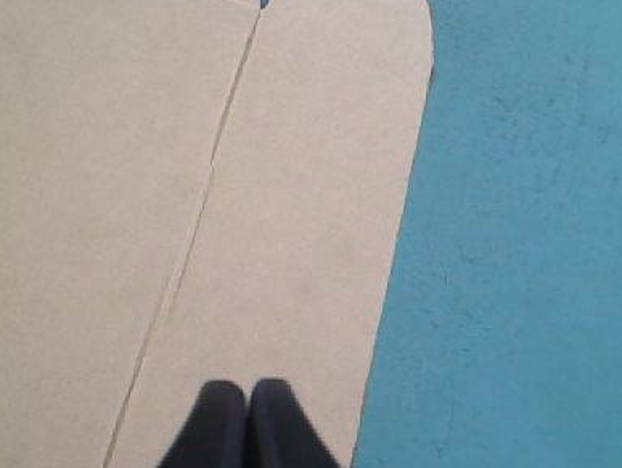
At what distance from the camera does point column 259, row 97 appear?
42.9 cm
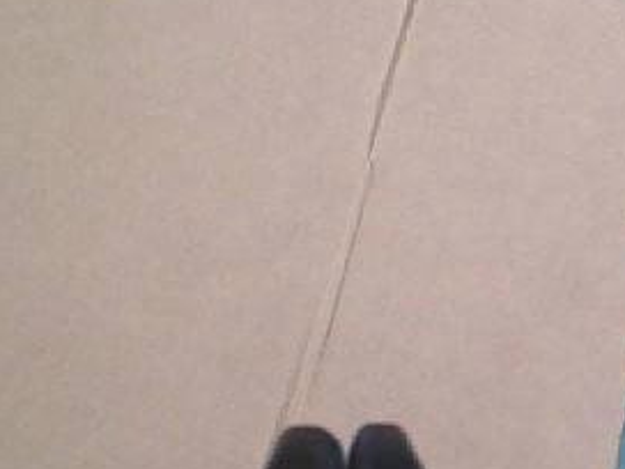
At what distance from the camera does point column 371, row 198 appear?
38.1 cm
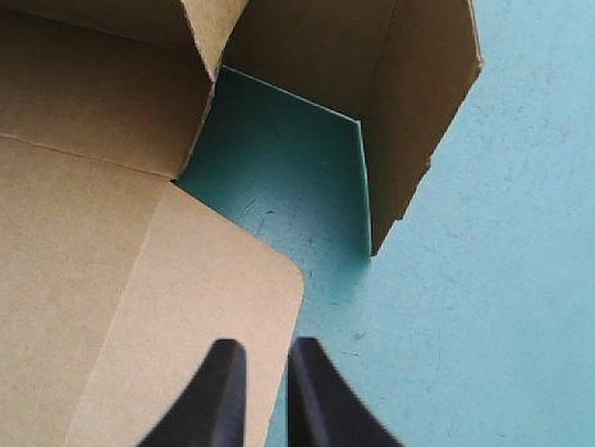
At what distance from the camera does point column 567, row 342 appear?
37.8 cm
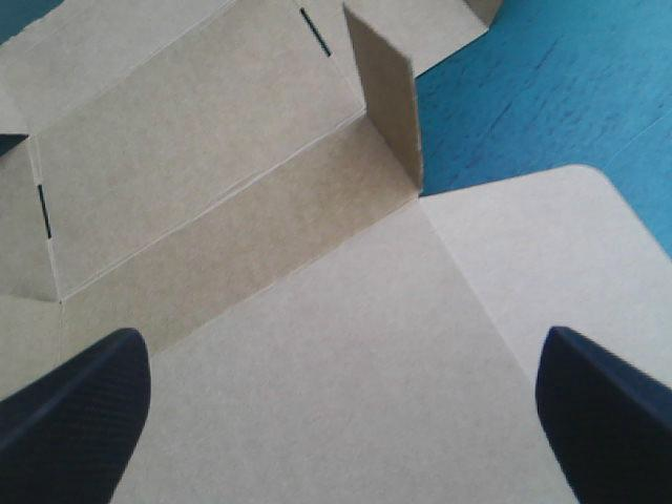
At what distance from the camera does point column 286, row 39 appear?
42.6 cm
